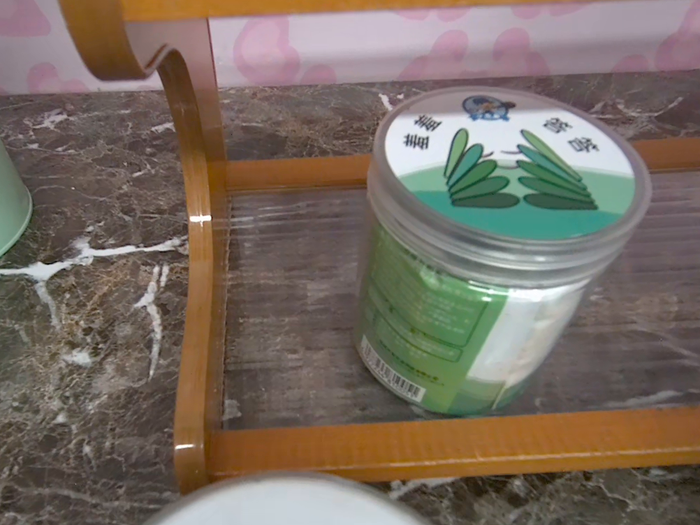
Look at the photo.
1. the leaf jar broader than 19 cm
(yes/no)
No
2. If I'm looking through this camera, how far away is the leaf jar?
13.7 cm
